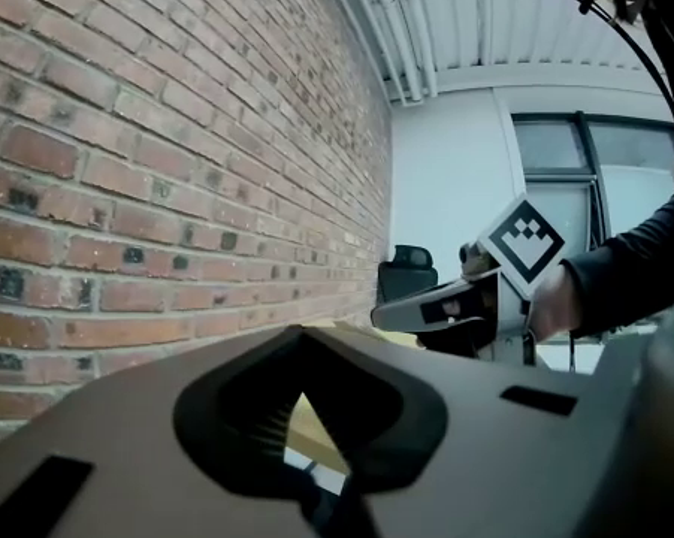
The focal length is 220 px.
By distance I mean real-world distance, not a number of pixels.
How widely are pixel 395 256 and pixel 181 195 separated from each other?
5.278 ft

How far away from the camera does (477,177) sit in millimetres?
1819

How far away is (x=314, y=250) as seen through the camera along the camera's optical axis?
0.789 metres

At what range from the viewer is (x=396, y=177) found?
2024 millimetres

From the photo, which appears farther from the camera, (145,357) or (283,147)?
(283,147)

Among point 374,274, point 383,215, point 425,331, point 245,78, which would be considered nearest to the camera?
point 425,331

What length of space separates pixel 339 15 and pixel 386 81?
1362 millimetres

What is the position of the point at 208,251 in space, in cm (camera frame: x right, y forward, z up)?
(-25.1, 39.8, 2.6)

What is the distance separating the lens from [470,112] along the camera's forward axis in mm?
1793

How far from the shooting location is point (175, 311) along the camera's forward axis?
0.349 meters

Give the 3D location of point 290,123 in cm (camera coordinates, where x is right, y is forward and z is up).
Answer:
(-12.9, 56.6, 43.1)

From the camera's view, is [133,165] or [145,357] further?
[145,357]

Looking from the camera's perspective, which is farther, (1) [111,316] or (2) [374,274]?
(2) [374,274]

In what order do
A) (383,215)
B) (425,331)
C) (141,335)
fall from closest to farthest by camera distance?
(425,331), (141,335), (383,215)

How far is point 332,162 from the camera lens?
0.844 meters

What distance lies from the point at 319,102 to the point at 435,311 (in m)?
0.839

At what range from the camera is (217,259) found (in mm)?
421

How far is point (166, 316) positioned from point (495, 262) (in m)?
0.463

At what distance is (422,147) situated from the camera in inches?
76.87

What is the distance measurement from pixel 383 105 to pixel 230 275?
2048 millimetres

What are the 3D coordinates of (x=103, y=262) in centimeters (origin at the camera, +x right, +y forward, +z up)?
(-32.8, 22.4, -0.9)

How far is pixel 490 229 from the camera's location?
174mm

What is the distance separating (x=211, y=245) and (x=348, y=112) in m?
0.987
